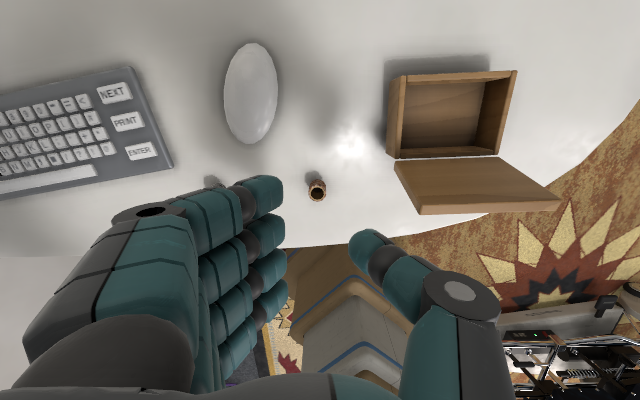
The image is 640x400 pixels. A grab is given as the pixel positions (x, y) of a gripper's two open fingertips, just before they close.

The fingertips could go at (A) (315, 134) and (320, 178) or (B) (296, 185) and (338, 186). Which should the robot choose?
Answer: B

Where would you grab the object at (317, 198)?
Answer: [[300, 186], [333, 188]]

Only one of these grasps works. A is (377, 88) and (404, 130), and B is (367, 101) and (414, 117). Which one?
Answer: B

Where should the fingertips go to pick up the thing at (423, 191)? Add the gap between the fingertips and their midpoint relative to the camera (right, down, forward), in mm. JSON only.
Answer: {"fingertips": [[513, 220], [524, 154]], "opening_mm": 64, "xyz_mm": [180, -10, 205]}

